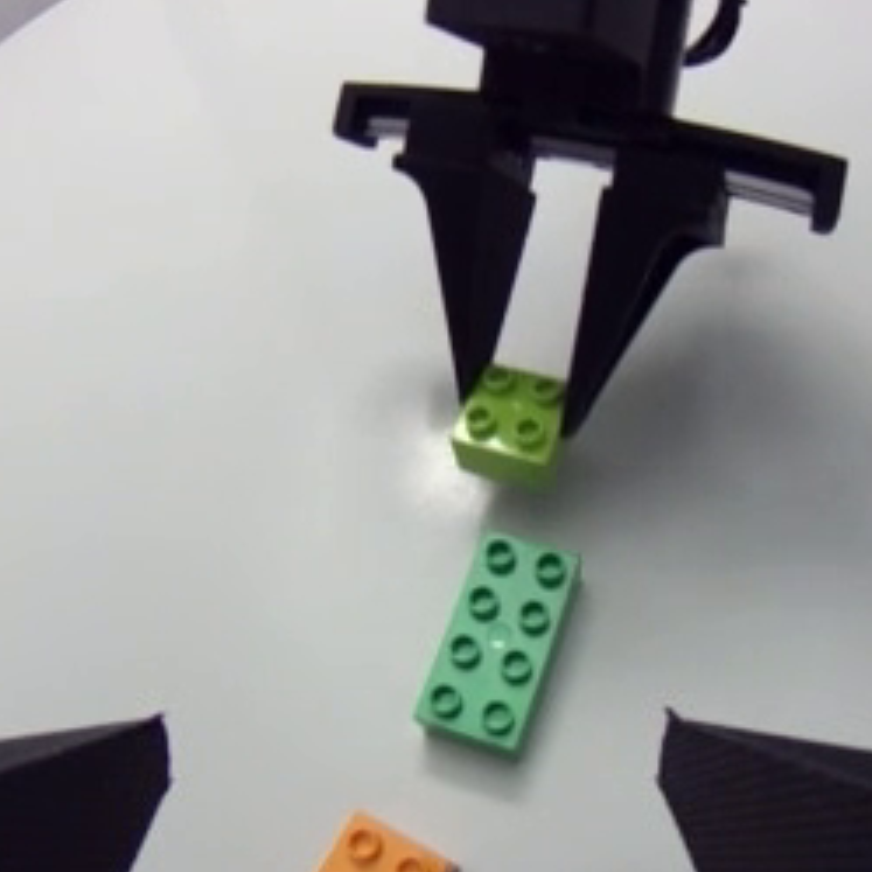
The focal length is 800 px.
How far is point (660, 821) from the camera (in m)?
0.21
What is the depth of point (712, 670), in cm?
23.2
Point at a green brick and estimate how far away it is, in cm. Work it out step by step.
Location: (509, 611)
Edges: (466, 737), (530, 545)
Apparent span = √((530 - 466)² + (737 - 545)²) = 202 px
Actual span ≈ 6.1 cm
Depth = focal length · actual span / apparent span = 800 · 6.1 / 202 = 24.2 cm
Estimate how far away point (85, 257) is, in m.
0.39
